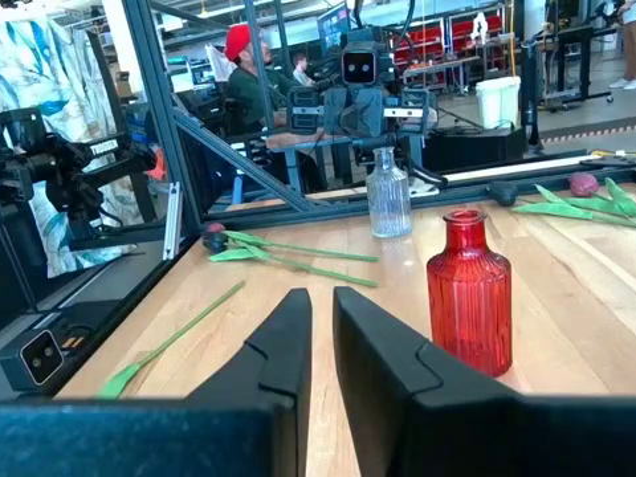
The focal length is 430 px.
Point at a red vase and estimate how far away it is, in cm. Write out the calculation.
Pixel: (469, 273)
Opposite edges: (429, 293), (510, 293)
Apparent size = 510 - 429 = 81 px
Physical size ≈ 5.7 cm
Depth = focal length * physical size / apparent size = 430 * 5.7 / 81 = 30.3 cm
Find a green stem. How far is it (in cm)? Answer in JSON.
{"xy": [343, 277], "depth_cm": 52.4}
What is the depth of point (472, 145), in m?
2.563
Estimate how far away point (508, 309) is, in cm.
31.5
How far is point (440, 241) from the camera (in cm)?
56.6
